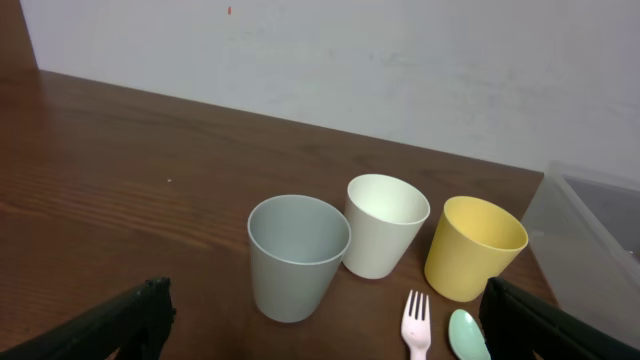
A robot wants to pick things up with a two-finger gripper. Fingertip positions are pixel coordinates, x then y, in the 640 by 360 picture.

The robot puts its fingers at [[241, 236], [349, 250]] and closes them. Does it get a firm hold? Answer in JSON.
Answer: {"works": true}

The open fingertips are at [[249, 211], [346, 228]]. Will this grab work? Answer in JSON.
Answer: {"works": false, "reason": "slips"}

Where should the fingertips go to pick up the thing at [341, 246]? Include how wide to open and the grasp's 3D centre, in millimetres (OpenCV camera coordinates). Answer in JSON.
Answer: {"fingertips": [[238, 243], [350, 264]], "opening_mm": 90, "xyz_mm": [-22, 58, 257]}

